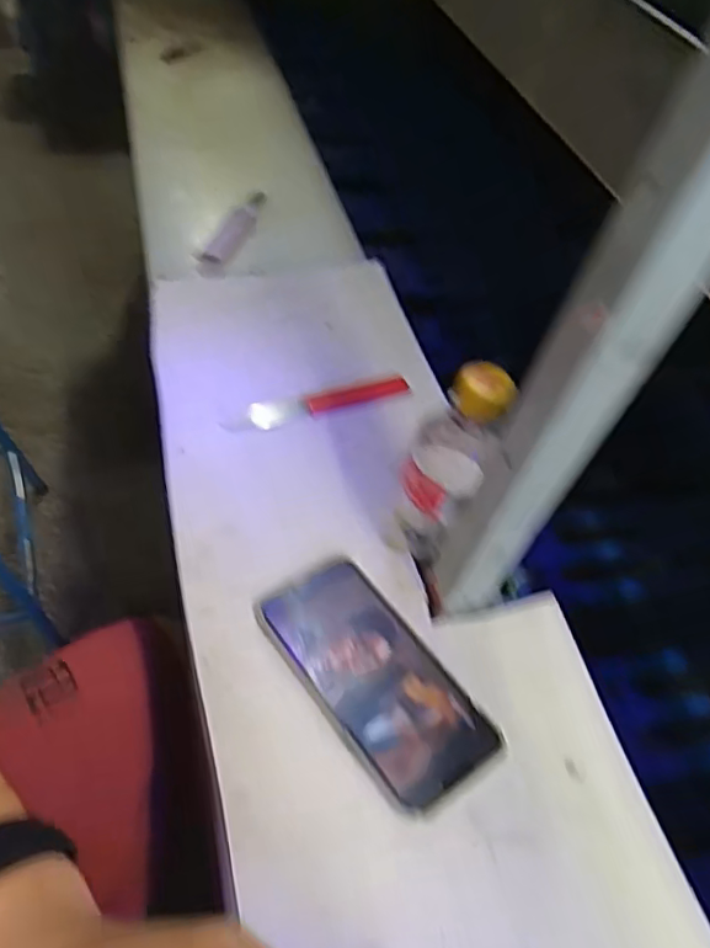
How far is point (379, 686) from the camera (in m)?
0.434
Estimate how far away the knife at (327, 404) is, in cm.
59.4
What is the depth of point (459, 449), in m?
0.419
